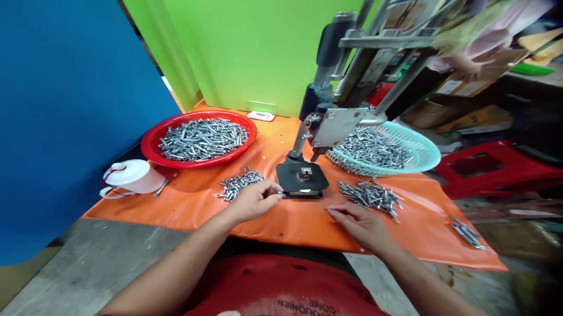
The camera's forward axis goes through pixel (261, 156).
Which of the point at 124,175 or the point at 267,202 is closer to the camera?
the point at 267,202

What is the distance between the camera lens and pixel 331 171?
1.422 ft

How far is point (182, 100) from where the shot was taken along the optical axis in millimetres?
638

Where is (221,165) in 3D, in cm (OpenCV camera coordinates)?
(-13.2, 3.8, 45.3)

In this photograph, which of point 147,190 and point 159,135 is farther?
point 159,135

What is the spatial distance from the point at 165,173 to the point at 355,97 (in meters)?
0.527

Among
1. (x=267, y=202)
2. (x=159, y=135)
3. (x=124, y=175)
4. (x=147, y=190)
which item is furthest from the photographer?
(x=159, y=135)

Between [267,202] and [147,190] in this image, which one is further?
[147,190]

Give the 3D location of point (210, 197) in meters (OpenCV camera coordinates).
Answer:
(-0.138, 0.147, 0.371)

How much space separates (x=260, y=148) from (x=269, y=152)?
0.040 m

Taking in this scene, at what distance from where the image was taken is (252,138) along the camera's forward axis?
41.3cm

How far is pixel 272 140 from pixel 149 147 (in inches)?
15.44

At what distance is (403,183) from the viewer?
0.403m

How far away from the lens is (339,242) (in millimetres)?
300

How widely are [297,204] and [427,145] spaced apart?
43.3 centimetres

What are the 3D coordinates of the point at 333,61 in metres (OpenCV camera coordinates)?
(0.108, -0.191, 0.205)

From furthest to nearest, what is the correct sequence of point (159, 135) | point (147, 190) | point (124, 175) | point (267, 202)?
1. point (159, 135)
2. point (147, 190)
3. point (124, 175)
4. point (267, 202)

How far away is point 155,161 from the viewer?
351 mm

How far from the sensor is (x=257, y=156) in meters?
0.478

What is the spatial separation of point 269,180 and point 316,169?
198 mm

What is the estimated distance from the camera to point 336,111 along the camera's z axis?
173 mm

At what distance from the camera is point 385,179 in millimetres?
421

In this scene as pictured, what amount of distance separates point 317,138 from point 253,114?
1.682 feet
